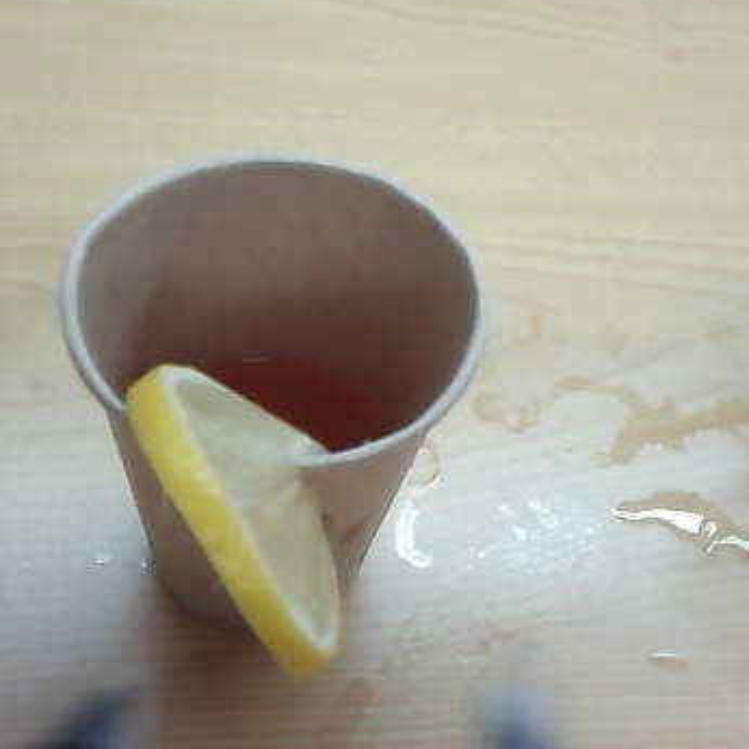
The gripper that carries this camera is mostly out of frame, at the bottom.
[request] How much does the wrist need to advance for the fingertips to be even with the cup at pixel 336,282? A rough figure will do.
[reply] About 13 cm
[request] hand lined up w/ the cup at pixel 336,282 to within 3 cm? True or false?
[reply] True
